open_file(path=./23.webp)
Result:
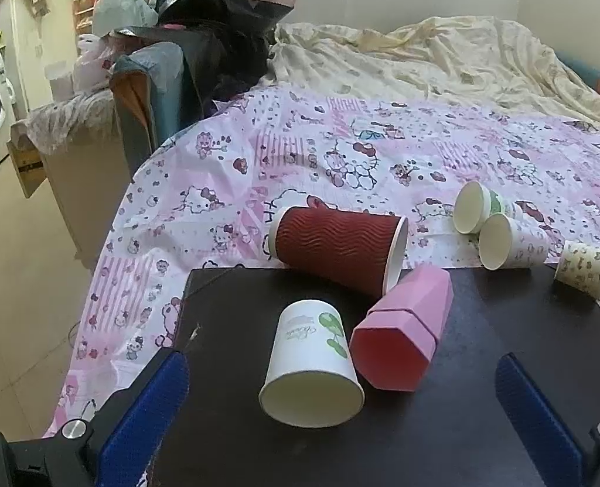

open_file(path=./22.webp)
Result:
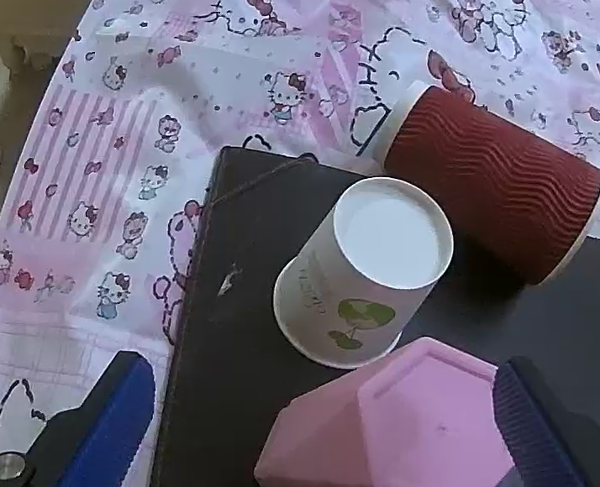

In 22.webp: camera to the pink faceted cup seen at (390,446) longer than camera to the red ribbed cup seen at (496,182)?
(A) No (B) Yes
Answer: (A) No
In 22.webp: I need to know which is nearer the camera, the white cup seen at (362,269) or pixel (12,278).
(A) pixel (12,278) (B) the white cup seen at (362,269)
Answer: (B) the white cup seen at (362,269)
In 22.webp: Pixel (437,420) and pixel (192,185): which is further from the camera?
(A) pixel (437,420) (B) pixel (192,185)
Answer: (B) pixel (192,185)
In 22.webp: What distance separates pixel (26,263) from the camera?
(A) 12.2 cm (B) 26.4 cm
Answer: (B) 26.4 cm
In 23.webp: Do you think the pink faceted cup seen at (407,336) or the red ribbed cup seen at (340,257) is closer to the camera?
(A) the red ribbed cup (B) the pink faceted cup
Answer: (B) the pink faceted cup
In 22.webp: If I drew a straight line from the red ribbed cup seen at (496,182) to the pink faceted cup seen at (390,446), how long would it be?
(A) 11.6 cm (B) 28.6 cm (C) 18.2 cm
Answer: (C) 18.2 cm
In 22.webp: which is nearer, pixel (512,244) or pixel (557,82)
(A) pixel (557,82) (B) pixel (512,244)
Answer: (B) pixel (512,244)
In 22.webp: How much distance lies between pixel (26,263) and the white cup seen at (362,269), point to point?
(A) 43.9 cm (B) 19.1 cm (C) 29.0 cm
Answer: (B) 19.1 cm
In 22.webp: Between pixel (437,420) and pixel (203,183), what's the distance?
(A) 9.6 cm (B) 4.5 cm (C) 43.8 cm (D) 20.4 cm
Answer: (D) 20.4 cm
